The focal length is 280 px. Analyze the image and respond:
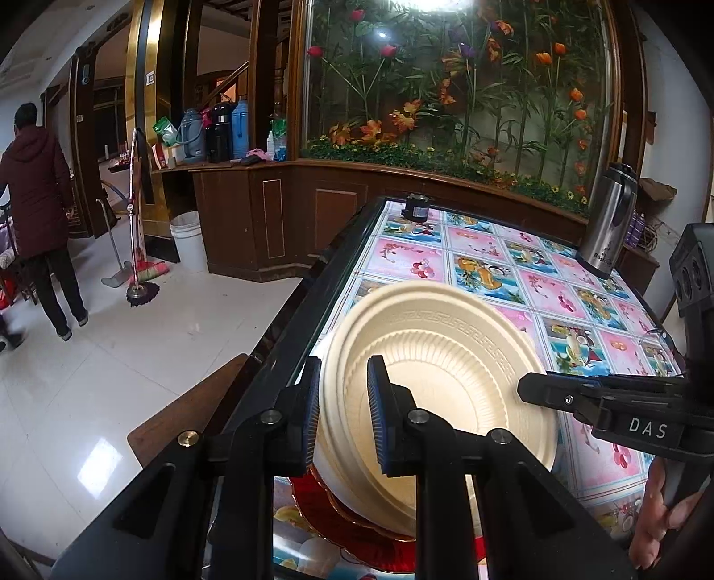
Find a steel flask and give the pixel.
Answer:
(609, 219)

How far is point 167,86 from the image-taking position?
1.203m

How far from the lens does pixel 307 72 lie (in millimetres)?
1121

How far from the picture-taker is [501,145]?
1117 millimetres

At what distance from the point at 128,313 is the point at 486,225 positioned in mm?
1887

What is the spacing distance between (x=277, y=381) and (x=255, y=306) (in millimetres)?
1309

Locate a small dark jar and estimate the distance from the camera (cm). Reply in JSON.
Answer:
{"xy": [417, 207], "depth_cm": 60.3}

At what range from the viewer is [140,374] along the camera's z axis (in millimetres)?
1017

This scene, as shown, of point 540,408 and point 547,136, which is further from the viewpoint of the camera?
point 547,136

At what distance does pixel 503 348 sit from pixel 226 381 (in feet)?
1.753

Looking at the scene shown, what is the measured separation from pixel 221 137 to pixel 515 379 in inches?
66.80

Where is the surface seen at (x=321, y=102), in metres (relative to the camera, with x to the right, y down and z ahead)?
(-0.118, -1.022, 1.222)

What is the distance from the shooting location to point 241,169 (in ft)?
4.196

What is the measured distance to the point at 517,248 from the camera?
0.557m

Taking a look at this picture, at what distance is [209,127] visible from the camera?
125.3 cm

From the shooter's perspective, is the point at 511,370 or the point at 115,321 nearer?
the point at 511,370

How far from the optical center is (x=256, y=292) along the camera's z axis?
5.201ft

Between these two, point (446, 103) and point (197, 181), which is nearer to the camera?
point (446, 103)

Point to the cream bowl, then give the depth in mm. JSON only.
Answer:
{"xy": [446, 393], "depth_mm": 159}

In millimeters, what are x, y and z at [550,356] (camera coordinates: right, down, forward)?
(279, 85, 285)
